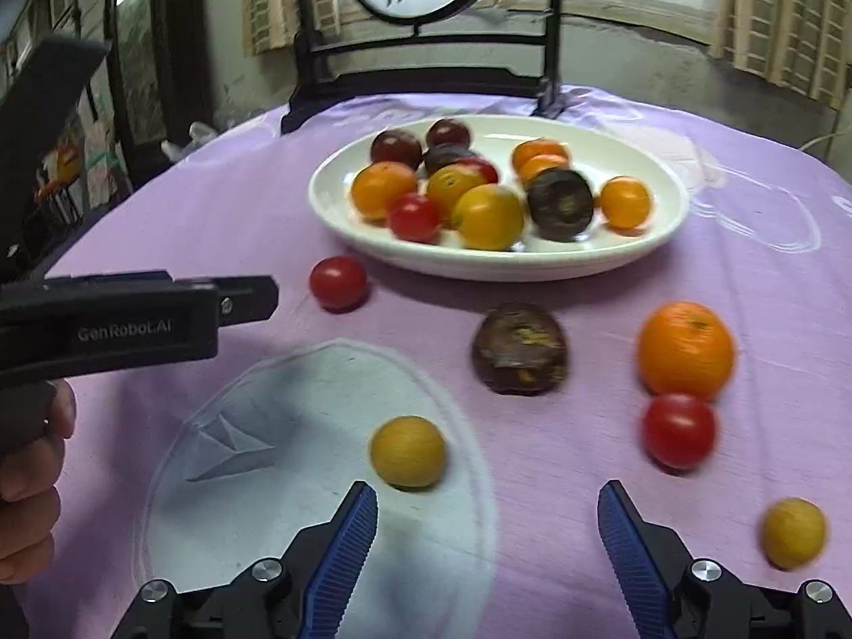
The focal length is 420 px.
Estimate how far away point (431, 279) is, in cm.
22.0
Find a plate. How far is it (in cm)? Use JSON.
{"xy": [600, 155], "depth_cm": 30.6}
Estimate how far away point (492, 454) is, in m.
0.16
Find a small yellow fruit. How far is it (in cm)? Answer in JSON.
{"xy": [405, 447], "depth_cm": 13.8}
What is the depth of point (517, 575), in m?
0.13
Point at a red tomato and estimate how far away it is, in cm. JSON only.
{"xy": [680, 423], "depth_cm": 13.9}
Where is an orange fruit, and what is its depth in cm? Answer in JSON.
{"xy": [683, 350], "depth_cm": 15.2}
